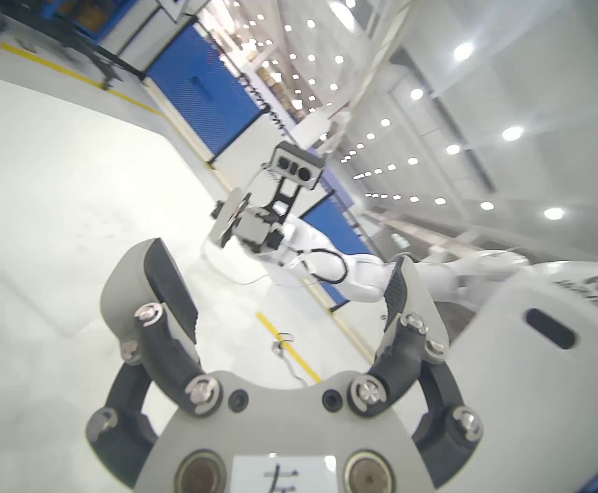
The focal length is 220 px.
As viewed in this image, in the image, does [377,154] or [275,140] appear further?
[377,154]

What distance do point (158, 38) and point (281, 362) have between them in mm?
4111

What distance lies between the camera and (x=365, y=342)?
4104 millimetres

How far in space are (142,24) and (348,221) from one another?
3474 mm

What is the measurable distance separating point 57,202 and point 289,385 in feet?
6.703

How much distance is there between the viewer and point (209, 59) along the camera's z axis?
112.27 inches

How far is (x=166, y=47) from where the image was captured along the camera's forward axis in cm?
282.1

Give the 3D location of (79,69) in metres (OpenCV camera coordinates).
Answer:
(-1.923, -1.612, 1.816)

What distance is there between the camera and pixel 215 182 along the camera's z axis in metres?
3.152

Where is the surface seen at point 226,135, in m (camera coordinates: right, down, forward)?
(-0.908, -1.595, 3.156)

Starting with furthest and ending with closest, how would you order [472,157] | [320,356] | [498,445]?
[472,157]
[320,356]
[498,445]

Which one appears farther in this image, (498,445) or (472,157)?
(472,157)

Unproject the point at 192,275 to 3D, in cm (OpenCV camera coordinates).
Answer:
(-19.2, 5.7, 43.6)

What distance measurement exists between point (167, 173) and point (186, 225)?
0.571 ft

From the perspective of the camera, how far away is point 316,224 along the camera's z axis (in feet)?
11.050

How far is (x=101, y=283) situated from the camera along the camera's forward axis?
27.3 centimetres

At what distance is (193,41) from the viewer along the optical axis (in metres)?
2.790

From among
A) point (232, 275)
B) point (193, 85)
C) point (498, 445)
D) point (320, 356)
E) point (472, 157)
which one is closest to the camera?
point (498, 445)

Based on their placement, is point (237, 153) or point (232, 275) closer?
point (232, 275)

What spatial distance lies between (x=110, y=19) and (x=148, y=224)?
334.3 cm

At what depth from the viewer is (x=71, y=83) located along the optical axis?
161.8 centimetres

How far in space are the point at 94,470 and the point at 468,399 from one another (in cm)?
42.2

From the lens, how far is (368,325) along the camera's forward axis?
12.962 feet
